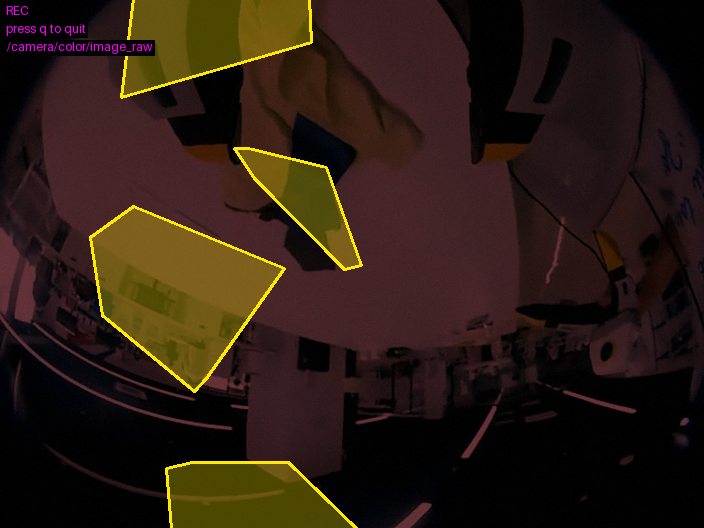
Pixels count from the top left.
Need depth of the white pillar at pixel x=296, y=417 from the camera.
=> Estimated at 2403 mm.
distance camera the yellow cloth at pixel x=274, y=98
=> Roughly 204 mm.
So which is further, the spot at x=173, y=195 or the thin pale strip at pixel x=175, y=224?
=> The thin pale strip at pixel x=175, y=224 is deeper.
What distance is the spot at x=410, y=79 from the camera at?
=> 196 mm, roughly.
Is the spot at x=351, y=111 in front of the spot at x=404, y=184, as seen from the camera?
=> Yes
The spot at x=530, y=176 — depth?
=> It's about 298 mm away.
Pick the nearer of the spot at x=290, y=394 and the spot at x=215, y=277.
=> The spot at x=215, y=277 is nearer the lens.
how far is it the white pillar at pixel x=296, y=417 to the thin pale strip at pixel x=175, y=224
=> I get 2853 mm.
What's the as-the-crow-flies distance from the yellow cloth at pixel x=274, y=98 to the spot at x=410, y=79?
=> That's roughly 155 mm.
